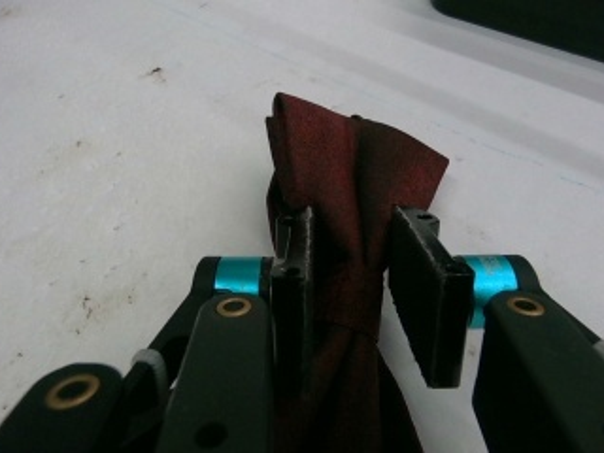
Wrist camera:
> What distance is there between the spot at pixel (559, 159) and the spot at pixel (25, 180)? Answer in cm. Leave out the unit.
19.5
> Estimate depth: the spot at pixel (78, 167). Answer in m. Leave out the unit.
0.160
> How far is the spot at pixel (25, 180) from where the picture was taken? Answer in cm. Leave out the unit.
15.9
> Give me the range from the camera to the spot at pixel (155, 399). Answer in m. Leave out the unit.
0.060
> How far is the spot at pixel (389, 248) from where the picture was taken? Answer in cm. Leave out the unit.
9.7
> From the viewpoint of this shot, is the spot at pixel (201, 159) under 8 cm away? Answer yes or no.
No
